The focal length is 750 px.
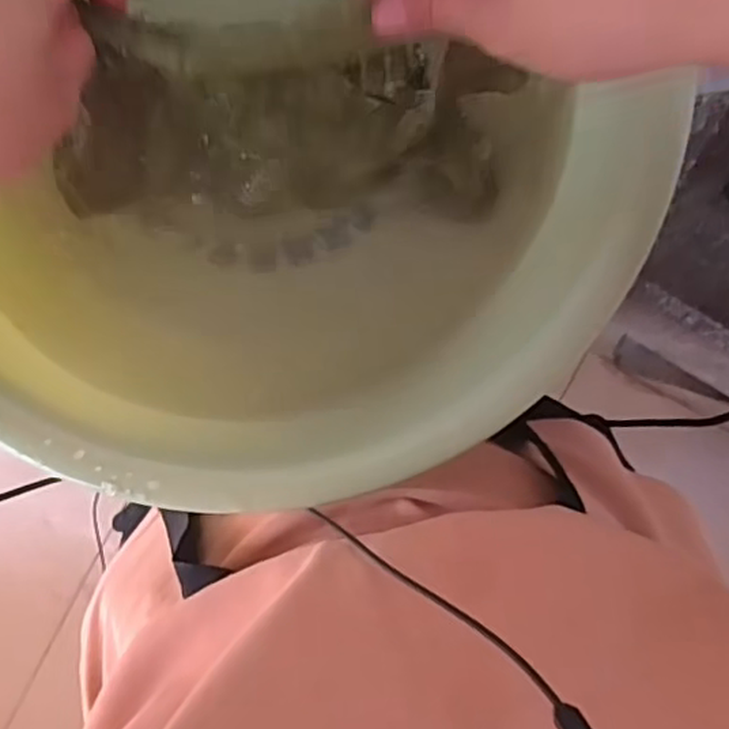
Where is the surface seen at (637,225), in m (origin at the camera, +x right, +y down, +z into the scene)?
(0.110, -0.057, 0.317)

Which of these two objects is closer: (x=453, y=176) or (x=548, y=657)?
(x=548, y=657)

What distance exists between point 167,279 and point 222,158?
6.3 centimetres

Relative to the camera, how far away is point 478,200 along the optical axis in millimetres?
381

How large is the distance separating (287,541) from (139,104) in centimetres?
20.6

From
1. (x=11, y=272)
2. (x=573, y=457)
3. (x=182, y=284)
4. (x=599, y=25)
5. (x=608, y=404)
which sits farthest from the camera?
(x=608, y=404)

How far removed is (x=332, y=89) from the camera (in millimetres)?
334

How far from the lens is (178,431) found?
1.027 ft

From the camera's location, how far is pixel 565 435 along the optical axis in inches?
18.25

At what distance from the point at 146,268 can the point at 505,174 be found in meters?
0.180

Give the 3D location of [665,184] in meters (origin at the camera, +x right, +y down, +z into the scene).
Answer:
(0.120, -0.073, 0.315)

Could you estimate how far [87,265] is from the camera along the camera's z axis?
340 mm

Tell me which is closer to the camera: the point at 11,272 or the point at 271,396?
the point at 11,272

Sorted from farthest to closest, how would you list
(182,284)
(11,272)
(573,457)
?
(573,457), (182,284), (11,272)

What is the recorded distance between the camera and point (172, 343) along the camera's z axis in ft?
1.172

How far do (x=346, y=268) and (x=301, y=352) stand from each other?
0.050 metres

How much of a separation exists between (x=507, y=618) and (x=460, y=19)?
206 mm

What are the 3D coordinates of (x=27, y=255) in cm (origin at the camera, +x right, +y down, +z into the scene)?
(-15.1, -4.9, 32.8)

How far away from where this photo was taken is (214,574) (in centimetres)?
32.6

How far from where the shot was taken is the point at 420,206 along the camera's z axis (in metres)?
0.395

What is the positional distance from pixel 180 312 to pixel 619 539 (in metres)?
0.218

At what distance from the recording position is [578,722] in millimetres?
191

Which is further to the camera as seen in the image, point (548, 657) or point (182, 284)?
point (182, 284)
